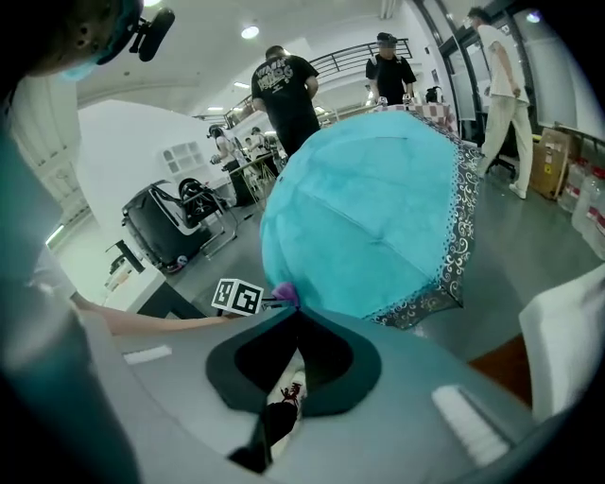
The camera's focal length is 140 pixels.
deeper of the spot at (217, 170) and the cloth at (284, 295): The spot at (217, 170).
